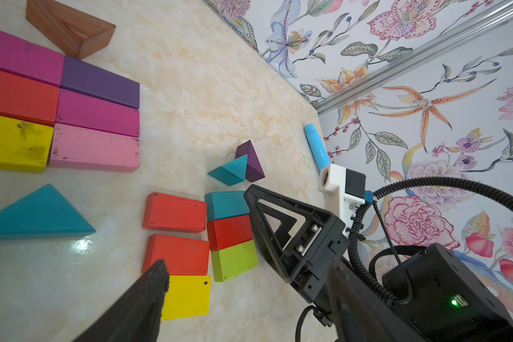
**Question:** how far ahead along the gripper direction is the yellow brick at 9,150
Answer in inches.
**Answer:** 2.2 in

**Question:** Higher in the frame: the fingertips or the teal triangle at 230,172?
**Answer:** the teal triangle at 230,172

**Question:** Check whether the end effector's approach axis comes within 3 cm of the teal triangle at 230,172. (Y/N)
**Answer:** N

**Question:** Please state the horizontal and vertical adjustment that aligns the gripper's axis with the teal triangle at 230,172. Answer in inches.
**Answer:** left by 0.9 in, down by 1.7 in

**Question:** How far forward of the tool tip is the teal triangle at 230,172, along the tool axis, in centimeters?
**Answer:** 15.5 cm

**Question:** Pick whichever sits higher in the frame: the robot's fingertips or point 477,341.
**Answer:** the robot's fingertips

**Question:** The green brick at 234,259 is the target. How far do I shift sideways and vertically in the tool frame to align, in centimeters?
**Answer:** left by 1.6 cm, down by 11.5 cm

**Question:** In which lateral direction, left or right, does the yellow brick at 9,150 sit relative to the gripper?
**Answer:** left

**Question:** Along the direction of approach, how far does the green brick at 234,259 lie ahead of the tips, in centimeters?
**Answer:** 9.4 cm

